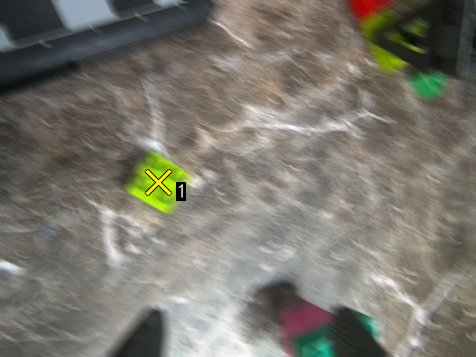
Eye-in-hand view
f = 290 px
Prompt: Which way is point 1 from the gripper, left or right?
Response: left

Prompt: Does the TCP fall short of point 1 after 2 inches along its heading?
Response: yes

